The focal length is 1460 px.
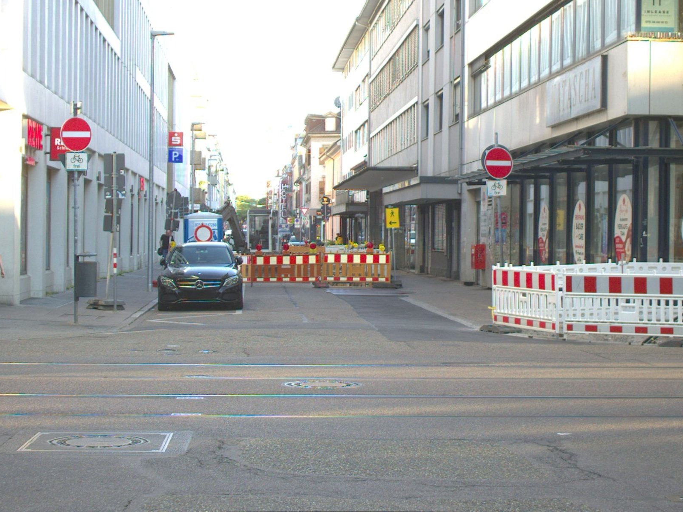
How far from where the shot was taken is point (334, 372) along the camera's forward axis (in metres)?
17.2

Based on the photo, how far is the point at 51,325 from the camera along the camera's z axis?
25.1m

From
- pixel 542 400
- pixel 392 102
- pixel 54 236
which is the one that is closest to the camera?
pixel 542 400

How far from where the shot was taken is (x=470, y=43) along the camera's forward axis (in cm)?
4820

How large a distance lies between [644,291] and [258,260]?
24.5 metres

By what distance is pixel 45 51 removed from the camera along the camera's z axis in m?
31.1

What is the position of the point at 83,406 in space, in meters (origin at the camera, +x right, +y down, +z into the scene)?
(-2.37, 1.37, 13.42)

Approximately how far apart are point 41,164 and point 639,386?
1792 cm

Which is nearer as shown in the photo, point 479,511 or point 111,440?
point 479,511

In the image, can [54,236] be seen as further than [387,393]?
Yes

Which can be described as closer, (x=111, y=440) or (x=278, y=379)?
(x=111, y=440)

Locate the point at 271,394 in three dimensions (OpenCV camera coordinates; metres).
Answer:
(-0.70, 1.36, 14.54)

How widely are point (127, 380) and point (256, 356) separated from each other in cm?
402

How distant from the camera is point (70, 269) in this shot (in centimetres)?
3640

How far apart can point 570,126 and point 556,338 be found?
830 cm

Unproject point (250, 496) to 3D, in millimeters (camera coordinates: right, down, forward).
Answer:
(-543, 1431, 8742)

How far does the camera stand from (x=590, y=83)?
29.6 metres

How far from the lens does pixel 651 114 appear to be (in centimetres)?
2609

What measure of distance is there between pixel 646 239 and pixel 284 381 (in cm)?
1259

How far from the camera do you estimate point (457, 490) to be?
911 centimetres

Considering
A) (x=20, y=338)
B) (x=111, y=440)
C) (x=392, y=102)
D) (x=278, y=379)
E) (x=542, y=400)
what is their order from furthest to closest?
1. (x=392, y=102)
2. (x=20, y=338)
3. (x=278, y=379)
4. (x=542, y=400)
5. (x=111, y=440)

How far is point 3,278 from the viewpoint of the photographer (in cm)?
2540

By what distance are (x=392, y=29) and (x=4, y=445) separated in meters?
68.3
